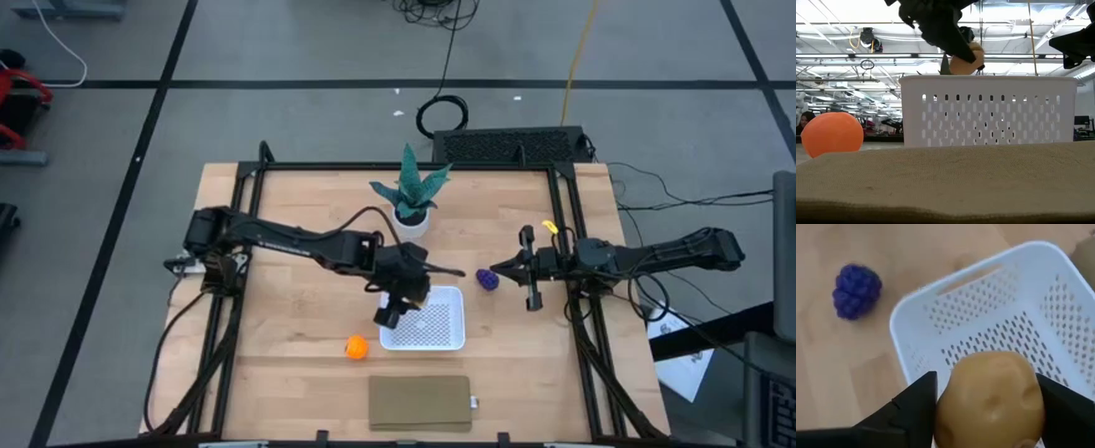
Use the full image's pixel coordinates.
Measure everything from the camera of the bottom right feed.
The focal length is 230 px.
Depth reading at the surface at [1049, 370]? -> 224 millimeters.
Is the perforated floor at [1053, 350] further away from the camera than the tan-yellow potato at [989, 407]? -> Yep.
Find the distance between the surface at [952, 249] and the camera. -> 300 millimeters.
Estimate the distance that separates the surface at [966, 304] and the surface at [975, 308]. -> 17 millimeters.
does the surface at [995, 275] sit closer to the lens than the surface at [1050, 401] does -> Nope.
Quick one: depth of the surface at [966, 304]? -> 221 millimeters.
